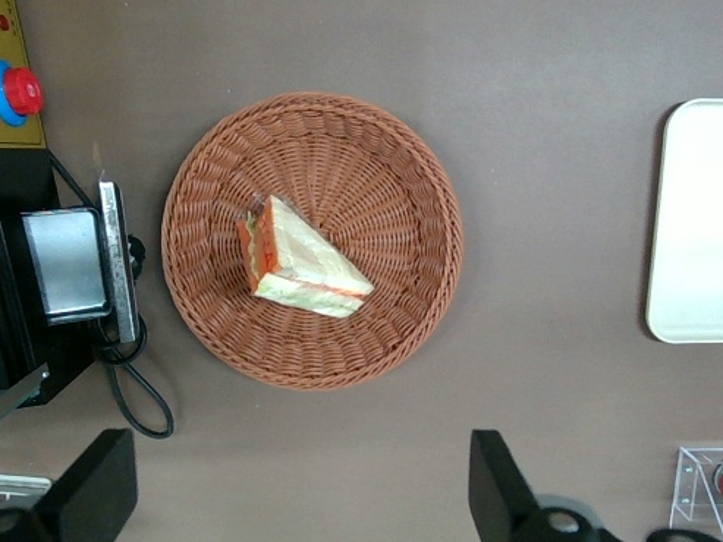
From where this photo was taken, how far away is the sandwich at (305, 264)?
(A) 0.16 metres
(B) 0.09 metres
(C) 0.50 metres
(D) 0.29 metres
Answer: C
How far is it from the sandwich at (305, 264) over to the basket at (405, 176)?
(A) 0.07 metres
(B) 0.02 metres
(C) 0.15 metres
(D) 0.04 metres
Answer: C
What distance separates the spot at (104, 485) from the spot at (142, 227)?
(A) 0.94 metres
(B) 0.51 metres
Answer: B
Is it the spot at (527, 82) or the spot at (104, 485) that's farther from the camera?
(A) the spot at (527, 82)
(B) the spot at (104, 485)
Answer: A
Find the distance between the spot at (424, 460) and the camera.
(A) 1.35 metres
(B) 1.92 metres
(C) 0.95 metres
(D) 0.67 metres
Answer: D
